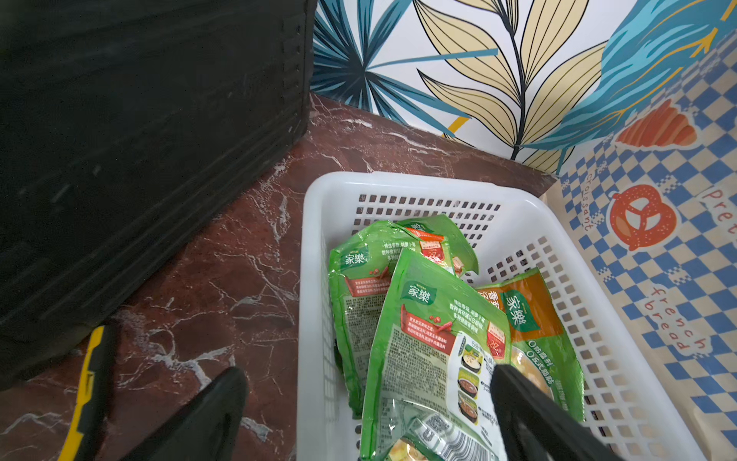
If this photo were printed on thin paper and viewed from the back against a light, which side would the white perforated basket at (x=515, y=234) be on, left or right? Format: JSON
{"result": "left"}

Suppose the green packet at (x=441, y=340) were carried across to the other side of the gripper. Would the gripper then be to the left of it, as the camera sees it? Format: JSON
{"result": "no"}

Panning which way, right or left, would carry the black case at (x=154, y=98) out of view before it ever reaches the centre? Format: JSON
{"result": "right"}

